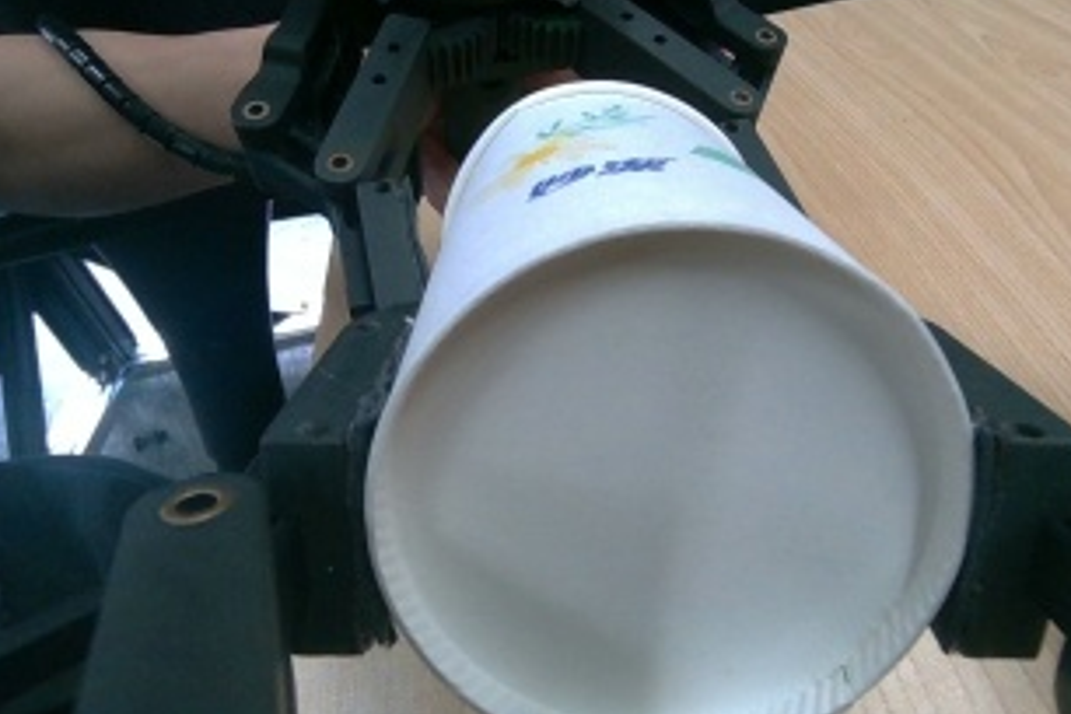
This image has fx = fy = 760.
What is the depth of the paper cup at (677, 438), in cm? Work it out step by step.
Physical size ≈ 5.6 cm
Edges: (406, 353), (964, 528)
Size in the image = √((964 − 406)² + (528 − 353)²) = 585 px
Depth = focal length × physical size / size in the image = 760 × 5.6 / 585 = 7.3 cm
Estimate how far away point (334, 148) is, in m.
0.144
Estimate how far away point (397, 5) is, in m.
0.166
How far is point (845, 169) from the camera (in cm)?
37.0
